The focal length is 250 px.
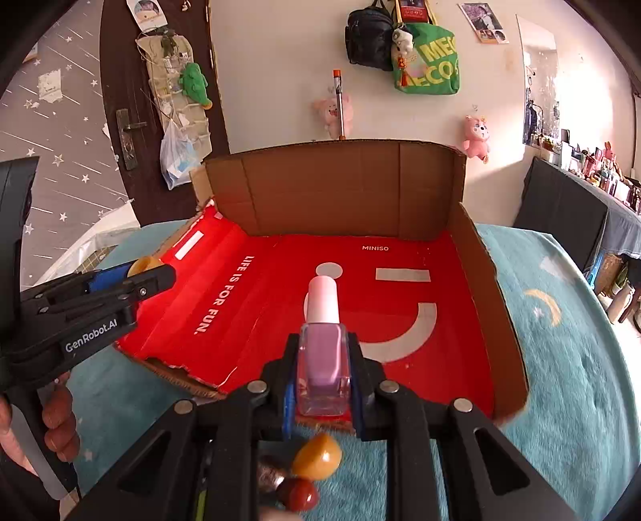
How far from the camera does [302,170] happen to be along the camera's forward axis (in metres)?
0.30

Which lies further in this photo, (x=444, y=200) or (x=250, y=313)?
(x=444, y=200)

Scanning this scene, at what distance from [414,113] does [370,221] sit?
108.6cm

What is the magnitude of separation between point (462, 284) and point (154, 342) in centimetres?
33.4

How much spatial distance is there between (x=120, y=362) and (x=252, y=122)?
1397mm

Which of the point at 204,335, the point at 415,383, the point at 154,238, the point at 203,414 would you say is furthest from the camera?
the point at 154,238

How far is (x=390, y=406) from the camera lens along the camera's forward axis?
67mm

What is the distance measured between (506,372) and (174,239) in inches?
14.74

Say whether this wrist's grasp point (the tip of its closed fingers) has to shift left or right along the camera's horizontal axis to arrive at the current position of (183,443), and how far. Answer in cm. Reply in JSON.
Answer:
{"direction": "left", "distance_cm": 3.7}

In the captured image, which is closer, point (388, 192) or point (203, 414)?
point (203, 414)

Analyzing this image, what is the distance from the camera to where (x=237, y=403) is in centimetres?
6.5

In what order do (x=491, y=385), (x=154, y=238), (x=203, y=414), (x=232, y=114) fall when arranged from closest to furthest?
(x=203, y=414)
(x=491, y=385)
(x=154, y=238)
(x=232, y=114)

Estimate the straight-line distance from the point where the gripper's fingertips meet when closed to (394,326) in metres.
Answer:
0.12

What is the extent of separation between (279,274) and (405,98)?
3.950ft

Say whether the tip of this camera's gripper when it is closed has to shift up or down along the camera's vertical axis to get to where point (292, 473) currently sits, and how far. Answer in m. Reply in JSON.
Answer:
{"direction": "down", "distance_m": 0.091}

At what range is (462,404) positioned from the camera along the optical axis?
0.06 m

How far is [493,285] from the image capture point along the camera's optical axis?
0.15 meters

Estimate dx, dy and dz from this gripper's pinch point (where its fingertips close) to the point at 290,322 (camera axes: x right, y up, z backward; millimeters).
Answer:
(-31, -7, -110)

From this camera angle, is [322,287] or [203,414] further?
[322,287]

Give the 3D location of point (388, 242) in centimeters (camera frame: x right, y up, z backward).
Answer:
(9.2, 5.0, -32.8)

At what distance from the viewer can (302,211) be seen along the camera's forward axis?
0.34m

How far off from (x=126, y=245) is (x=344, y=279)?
0.54 metres

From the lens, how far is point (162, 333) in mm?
230

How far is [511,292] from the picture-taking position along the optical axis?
0.773ft

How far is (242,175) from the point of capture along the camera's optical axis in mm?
320

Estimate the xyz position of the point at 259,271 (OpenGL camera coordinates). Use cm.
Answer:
(-8.0, 0.9, -30.9)

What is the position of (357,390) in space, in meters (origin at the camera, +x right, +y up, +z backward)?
(0.012, -0.038, -0.077)
